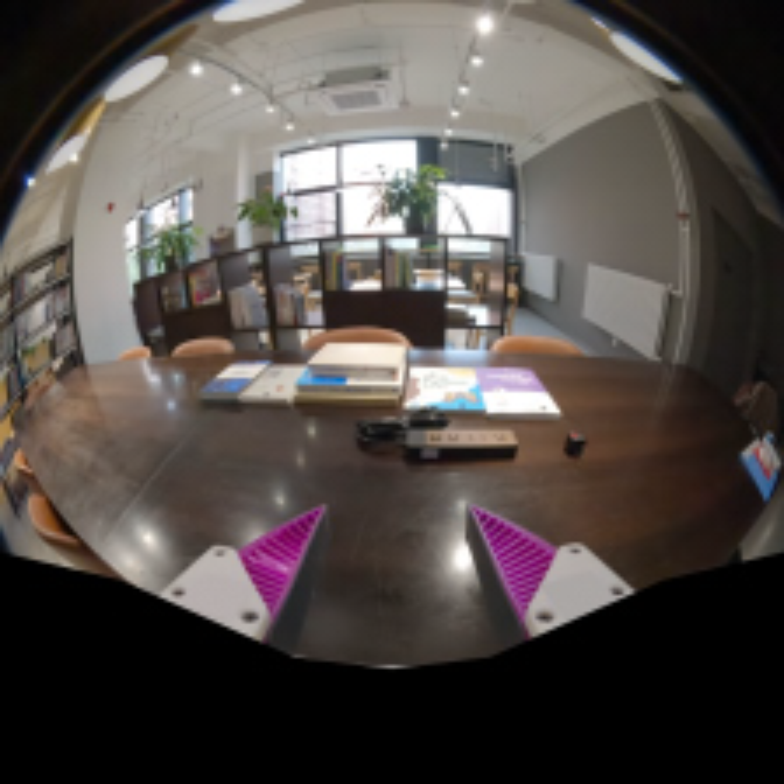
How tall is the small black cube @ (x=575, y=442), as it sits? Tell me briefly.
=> Its top is 37 millimeters up.
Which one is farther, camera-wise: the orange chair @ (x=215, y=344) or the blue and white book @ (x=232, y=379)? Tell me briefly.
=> Probably the orange chair.
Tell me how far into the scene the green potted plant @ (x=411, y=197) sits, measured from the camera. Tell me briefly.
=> It's 1607 millimeters away.
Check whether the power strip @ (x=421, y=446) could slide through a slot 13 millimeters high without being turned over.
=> No
